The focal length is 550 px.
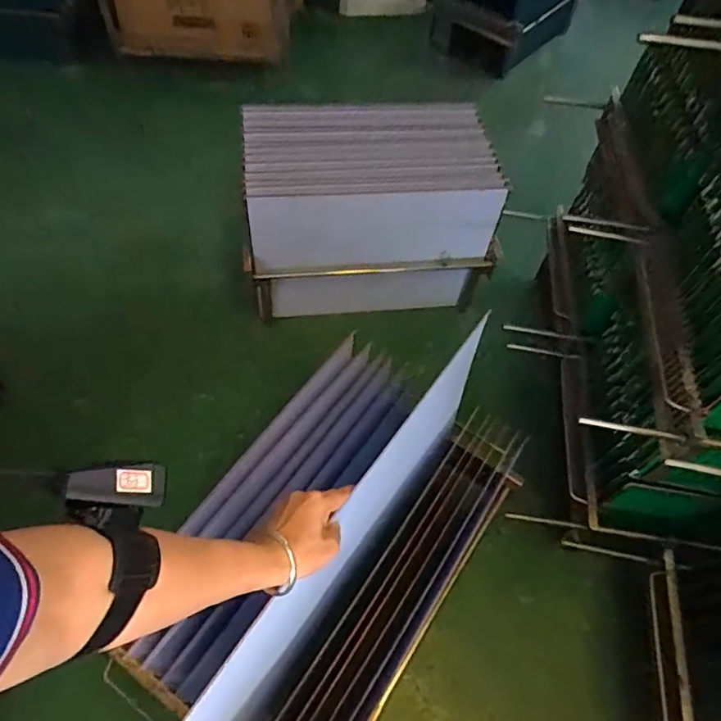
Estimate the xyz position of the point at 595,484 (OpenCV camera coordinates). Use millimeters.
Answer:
(442, 234, 1038)

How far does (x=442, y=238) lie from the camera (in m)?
1.362

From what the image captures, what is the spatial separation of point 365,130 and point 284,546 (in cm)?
109.3

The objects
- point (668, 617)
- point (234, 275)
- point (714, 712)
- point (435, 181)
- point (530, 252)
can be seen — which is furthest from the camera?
point (530, 252)

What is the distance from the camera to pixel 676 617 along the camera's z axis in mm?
971

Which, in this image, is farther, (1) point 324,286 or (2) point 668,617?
(1) point 324,286

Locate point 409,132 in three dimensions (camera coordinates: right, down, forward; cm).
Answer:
(11.6, -54.5, 131.7)

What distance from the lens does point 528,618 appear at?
1239 mm

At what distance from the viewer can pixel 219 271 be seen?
55.66 inches

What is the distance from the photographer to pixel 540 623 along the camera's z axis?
4.017ft

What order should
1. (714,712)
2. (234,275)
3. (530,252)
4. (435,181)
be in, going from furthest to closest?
(530,252)
(234,275)
(435,181)
(714,712)

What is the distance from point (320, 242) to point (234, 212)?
0.212 meters

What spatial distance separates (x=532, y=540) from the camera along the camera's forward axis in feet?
4.298

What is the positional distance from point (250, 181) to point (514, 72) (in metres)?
1.853

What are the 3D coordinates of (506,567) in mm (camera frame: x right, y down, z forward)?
(346, 489, 1304)

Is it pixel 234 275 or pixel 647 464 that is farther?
pixel 234 275

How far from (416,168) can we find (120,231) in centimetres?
79.0

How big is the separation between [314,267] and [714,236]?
34.09 inches

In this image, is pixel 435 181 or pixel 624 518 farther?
pixel 435 181

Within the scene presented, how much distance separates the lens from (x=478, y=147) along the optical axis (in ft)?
4.258

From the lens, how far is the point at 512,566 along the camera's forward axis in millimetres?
1300

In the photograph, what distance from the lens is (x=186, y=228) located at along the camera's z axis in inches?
54.06

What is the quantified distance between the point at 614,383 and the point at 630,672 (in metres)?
0.581
